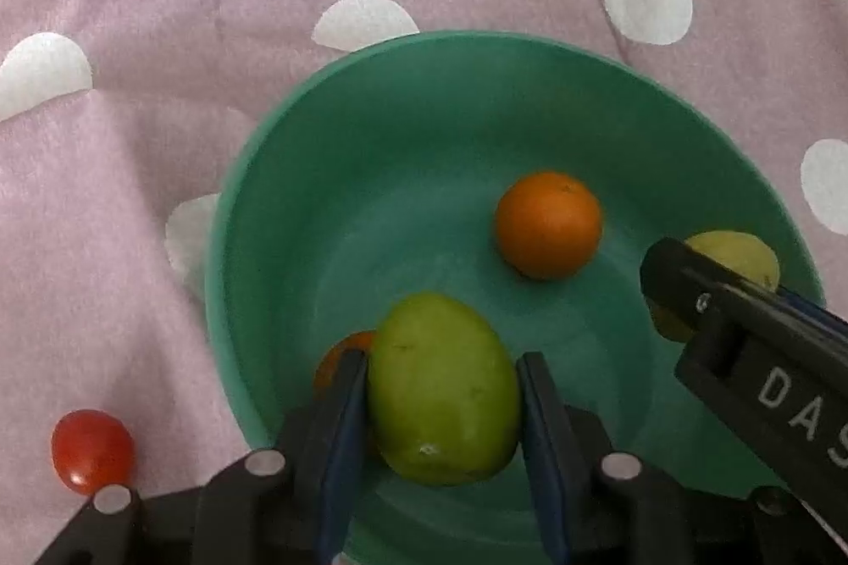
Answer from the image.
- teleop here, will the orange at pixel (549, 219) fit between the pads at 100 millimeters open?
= yes
